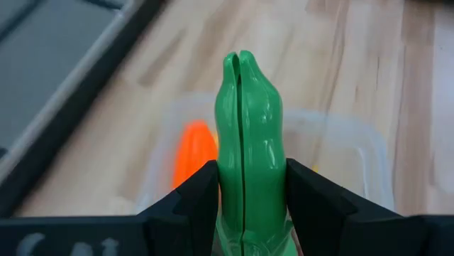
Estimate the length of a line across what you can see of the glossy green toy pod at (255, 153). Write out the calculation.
Actual span ≈ 2.7 cm
Edge pixels: (217, 157), (284, 151)
Span in pixels = √((284 − 217)² + (157 − 151)²) = 67 px
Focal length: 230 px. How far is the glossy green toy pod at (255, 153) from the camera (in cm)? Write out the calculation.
Distance from the camera = focal length × actual span / span in pixels = 230 × 2.7 / 67 = 9.3 cm
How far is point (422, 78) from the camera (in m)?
0.280
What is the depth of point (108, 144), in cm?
23.5
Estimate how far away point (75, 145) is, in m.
0.233
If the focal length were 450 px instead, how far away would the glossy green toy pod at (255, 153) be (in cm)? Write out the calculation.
Distance from the camera = focal length × actual span / span in pixels = 450 × 2.7 / 67 = 18.1 cm
